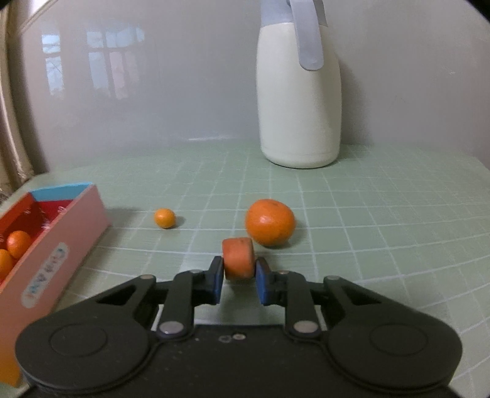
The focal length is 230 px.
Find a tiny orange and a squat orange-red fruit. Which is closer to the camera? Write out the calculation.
Tiny orange: at (164, 217), depth: about 22.8 cm
Squat orange-red fruit: at (269, 220), depth: about 17.7 cm
Depths: 17.7 < 22.8
Closer: squat orange-red fruit
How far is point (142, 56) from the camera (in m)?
0.362
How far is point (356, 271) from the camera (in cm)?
16.4
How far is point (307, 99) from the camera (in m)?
0.262
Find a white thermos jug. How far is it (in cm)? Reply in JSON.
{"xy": [298, 73], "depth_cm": 24.5}
